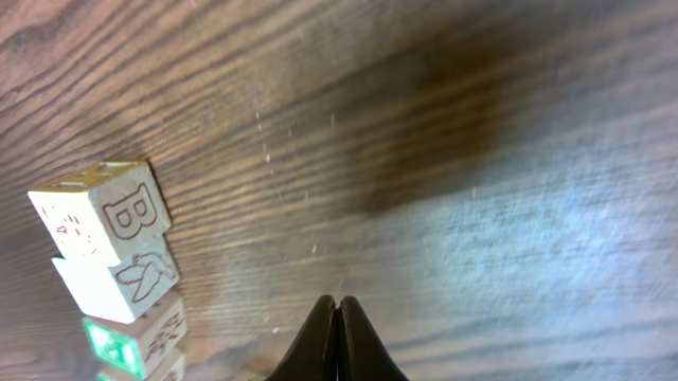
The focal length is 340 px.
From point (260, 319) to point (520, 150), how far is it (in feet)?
0.423

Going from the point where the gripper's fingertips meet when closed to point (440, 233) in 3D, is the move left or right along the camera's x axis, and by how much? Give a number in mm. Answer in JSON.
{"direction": "right", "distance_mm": 33}

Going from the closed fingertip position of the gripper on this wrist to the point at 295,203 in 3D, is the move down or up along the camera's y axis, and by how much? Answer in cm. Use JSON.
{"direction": "up", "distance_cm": 3.0}

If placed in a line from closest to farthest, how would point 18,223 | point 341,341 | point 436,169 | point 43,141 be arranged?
point 341,341 → point 436,169 → point 43,141 → point 18,223

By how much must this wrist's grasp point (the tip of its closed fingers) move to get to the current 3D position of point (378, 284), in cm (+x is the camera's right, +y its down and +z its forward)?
(1.6, 0.0, 3.0)

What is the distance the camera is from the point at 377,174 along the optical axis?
0.105 meters

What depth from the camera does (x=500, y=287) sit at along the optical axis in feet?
0.355

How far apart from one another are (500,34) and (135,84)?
11.8 cm

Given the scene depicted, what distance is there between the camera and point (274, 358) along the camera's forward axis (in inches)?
6.62

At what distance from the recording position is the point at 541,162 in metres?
0.088

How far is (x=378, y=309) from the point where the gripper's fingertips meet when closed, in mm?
41

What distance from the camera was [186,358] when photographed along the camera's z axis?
194mm

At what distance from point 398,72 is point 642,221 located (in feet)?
0.238

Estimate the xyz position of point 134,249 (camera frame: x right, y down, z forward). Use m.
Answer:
(-0.077, 0.023, 0.130)

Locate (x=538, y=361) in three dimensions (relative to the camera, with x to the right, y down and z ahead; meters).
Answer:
(0.069, 0.059, 0.116)

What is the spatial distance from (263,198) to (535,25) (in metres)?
0.095

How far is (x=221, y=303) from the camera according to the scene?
0.535ft

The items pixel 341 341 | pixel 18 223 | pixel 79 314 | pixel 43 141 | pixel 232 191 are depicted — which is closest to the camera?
pixel 341 341

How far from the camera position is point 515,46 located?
79mm

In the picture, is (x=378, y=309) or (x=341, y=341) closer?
(x=341, y=341)

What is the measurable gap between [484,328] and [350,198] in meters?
0.065

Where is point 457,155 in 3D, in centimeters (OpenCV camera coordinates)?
(3.3, -0.9, 9.5)

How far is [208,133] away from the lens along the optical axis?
121 millimetres

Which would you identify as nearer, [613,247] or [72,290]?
[613,247]

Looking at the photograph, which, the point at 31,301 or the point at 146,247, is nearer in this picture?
the point at 146,247

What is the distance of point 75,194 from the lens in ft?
0.373

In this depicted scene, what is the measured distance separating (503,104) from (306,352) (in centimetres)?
7.3
